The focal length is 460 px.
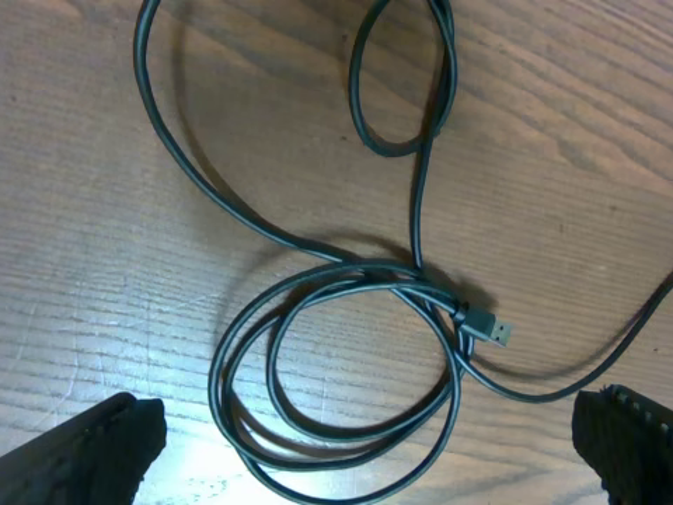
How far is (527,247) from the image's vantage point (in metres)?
0.248

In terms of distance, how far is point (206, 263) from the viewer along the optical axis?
0.702 ft

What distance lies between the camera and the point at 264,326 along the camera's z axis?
220 mm

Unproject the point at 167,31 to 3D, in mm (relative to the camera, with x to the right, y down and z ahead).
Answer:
(-72, -95, 201)

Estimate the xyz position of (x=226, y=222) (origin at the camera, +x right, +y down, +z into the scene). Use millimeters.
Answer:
(-50, -14, 214)

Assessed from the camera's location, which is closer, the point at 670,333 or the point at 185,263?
the point at 185,263

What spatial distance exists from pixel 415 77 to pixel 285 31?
6.6cm

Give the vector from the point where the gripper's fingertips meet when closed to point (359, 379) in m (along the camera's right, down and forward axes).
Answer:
(0.007, 0.032, 0.140)

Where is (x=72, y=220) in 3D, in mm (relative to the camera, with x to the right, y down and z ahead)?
(-112, -13, 201)

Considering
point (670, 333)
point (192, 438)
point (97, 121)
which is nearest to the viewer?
point (97, 121)

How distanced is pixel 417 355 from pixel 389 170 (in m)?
0.098

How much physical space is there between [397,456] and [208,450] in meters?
0.098

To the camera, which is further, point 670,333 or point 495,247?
point 670,333

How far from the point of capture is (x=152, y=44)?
0.656 ft

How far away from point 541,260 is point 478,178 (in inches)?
2.41

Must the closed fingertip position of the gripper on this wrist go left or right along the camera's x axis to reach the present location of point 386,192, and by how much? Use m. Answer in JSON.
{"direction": "right", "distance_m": 0.020}

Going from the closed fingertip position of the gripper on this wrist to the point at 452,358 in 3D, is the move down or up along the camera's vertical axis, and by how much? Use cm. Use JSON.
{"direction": "down", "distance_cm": 2.2}

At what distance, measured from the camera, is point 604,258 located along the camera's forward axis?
0.853 ft

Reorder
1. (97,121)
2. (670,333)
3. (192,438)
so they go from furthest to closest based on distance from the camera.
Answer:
(670,333) → (192,438) → (97,121)

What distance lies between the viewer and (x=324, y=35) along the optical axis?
0.703ft

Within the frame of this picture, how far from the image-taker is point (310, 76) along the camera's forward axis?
215 mm

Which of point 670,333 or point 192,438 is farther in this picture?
point 670,333

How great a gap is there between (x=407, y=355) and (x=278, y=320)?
0.234 feet

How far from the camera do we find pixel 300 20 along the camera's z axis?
8.32 inches

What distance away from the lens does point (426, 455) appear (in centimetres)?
24.8

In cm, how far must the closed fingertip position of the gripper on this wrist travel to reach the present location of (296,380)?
13.9

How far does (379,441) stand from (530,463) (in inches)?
3.91
